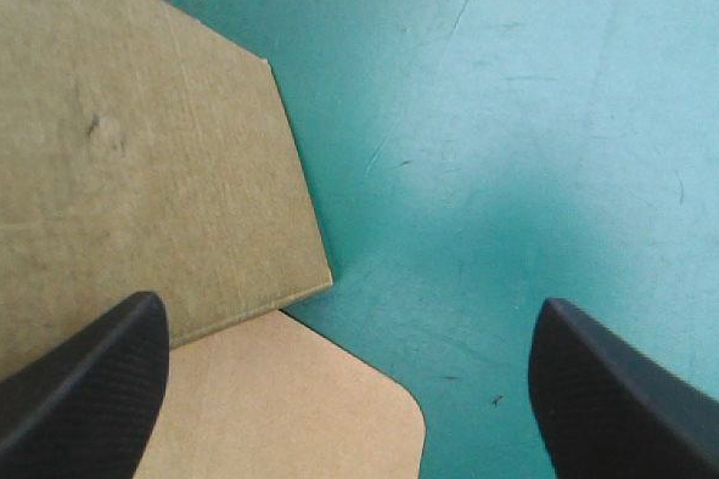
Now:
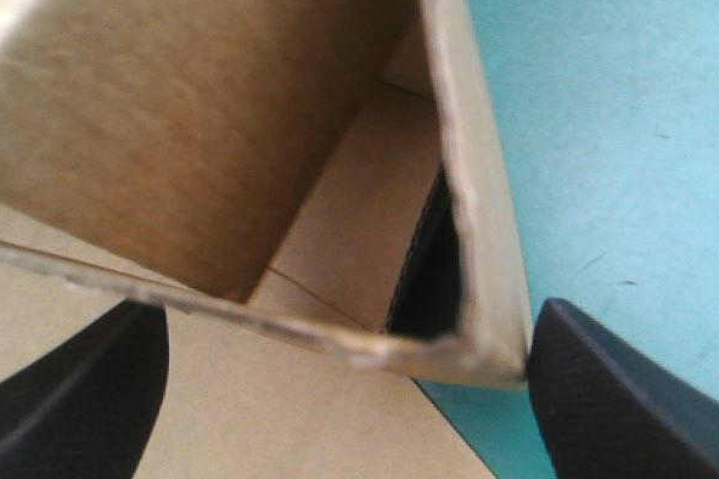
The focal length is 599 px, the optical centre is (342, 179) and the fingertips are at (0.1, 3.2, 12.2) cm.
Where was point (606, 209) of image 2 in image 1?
[373, 107]
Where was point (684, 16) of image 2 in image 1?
out of view
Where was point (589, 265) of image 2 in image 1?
[372, 158]
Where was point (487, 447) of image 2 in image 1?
[333, 330]
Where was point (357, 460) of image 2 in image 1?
[244, 380]
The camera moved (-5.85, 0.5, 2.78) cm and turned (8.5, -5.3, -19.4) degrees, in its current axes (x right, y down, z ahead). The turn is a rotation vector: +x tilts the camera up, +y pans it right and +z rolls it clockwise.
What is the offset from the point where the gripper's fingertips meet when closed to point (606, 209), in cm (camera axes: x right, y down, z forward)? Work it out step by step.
In image 1: (373, 107)
Lens distortion: small
With the camera's turn undone = (373, 107) rotated by (-8.5, 5.3, 19.4) degrees = (435, 218)
Parallax in x = 435 - 606 = -171 px
Pixels from centre = 435 - 342 = 93 px
Depth = (focal length · move right - pixels from centre · move ahead) / parallax = (599 · (-5.85) - 93 · 2.78) / (-171) = (-3504.15 - 258.54) / (-171) = -3762.69 / (-171) = 22.0 cm
Right of the camera = (x - centre x) · depth / focal length = (606 - 342) · 22.0 / 599 = 9.7 cm
Down from the camera = (y - centre y) · depth / focal length = (209 - 179) · 22.0 / 599 = 1.1 cm
From the fingertips = (right, down, depth) - fingertips = (9.7, 1.1, 22.0) - (0.1, 3.2, 12.2) = (9.6, -2.1, 9.8) cm
Between the fingers? no
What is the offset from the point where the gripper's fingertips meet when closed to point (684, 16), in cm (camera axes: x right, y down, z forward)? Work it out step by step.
In image 1: out of view, so can't triangulate
Estimated depth ≈ 23.2 cm
Right of the camera ≈ 13.1 cm
Down from the camera ≈ -6.2 cm
From the fingertips = (right, down, depth) - fingertips = (13.1, -6.2, 23.2) - (0.1, 3.2, 12.2) = (13.0, -9.4, 11.0) cm
Between the fingers? no
